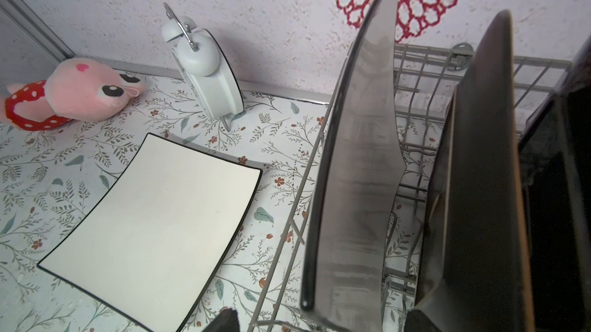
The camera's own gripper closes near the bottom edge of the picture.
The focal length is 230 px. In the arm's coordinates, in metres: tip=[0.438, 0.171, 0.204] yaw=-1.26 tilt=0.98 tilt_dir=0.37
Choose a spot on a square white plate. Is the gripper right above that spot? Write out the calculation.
Square white plate: pixel (143, 254)
Spot straight below the gripper: (319, 322)
Gap right in the image ~ -0.254 m
Gap up in the image ~ 0.079 m
Image right, in the arm's axes = (cos(yaw), sin(yaw)) = (cos(-1.26), sin(-1.26)) = (0.306, -0.952)
Image up, in the arm's axes = (-sin(yaw), cos(yaw)) = (0.952, 0.306)
Move = gap right * image right + gap up * image up = -0.254 * (0.306, -0.952) + 0.079 * (0.952, 0.306) = (-0.003, 0.266) m
Target = tip + move = (0.438, 0.171) + (-0.003, 0.266) = (0.435, 0.437) m
Distance to move = sqrt((-0.003)**2 + 0.266**2) = 0.266 m
Lined up (within 0.02 m)? 0.266 >= 0.02, so no
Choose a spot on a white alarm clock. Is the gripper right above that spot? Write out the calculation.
White alarm clock: pixel (199, 57)
Spot straight below the gripper: (319, 322)
Gap right in the image ~ -0.155 m
Gap up in the image ~ 0.276 m
Image right, in the arm's axes = (cos(yaw), sin(yaw)) = (cos(-1.26), sin(-1.26)) = (0.306, -0.952)
Image up, in the arm's axes = (-sin(yaw), cos(yaw)) = (0.952, 0.306)
Move = gap right * image right + gap up * image up = -0.155 * (0.306, -0.952) + 0.276 * (0.952, 0.306) = (0.215, 0.232) m
Target = tip + move = (0.438, 0.171) + (0.215, 0.232) = (0.653, 0.403) m
Distance to move = sqrt(0.215**2 + 0.232**2) = 0.316 m
Lined up (within 0.02 m)? 0.316 >= 0.02, so no
